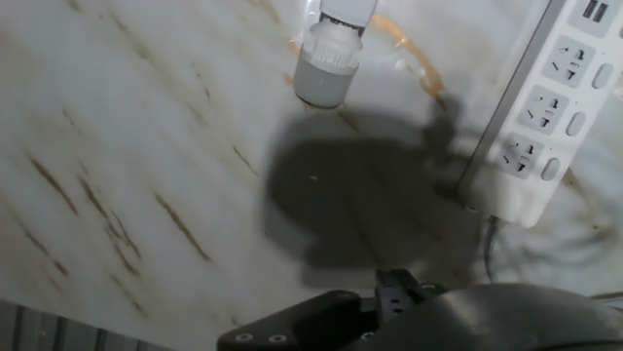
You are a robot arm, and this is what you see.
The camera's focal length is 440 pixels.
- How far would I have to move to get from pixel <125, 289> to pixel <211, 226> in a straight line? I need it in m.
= 0.119
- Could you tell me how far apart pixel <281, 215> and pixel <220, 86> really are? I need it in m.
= 0.137
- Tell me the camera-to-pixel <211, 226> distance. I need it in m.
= 0.442
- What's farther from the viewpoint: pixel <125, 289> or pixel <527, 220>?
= pixel <125, 289>
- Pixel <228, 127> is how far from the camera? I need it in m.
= 0.413
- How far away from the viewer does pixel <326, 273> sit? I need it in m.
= 0.452
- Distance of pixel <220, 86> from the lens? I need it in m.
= 0.403
